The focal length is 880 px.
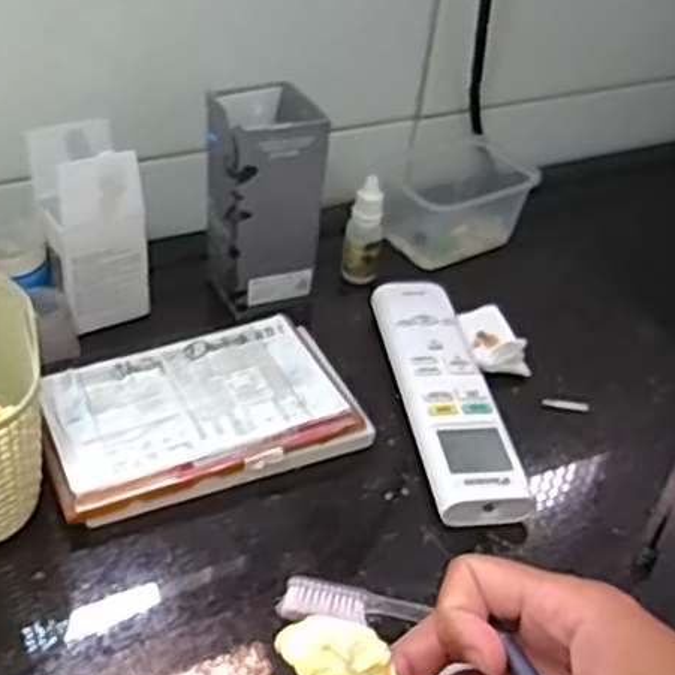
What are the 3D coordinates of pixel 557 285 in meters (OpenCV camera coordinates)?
(0.149, -0.035, 0.610)

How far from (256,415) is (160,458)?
55mm

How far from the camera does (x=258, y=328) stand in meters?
0.50

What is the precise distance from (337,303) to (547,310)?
0.456ft

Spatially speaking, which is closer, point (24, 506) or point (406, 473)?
point (24, 506)

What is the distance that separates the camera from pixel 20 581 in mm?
381

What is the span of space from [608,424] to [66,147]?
349 millimetres

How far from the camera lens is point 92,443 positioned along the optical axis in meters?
0.42

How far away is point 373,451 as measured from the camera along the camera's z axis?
1.531ft

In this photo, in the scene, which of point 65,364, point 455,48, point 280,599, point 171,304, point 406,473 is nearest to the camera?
point 280,599

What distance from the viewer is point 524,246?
660 mm

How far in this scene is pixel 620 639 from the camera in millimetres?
268

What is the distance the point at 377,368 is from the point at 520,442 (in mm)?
92

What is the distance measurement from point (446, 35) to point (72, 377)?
0.38 m

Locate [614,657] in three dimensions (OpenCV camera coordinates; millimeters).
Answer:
(81, 94, 266)

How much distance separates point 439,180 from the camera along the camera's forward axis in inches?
27.29

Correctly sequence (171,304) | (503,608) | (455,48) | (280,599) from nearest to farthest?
(503,608)
(280,599)
(171,304)
(455,48)

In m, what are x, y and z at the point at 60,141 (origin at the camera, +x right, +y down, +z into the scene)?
(-0.163, -0.115, 0.511)

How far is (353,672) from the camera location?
0.27m

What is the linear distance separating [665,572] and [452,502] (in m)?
0.10

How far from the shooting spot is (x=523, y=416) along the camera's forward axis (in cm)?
50.0

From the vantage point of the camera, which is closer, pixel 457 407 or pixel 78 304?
pixel 457 407

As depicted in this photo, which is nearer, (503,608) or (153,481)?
(503,608)
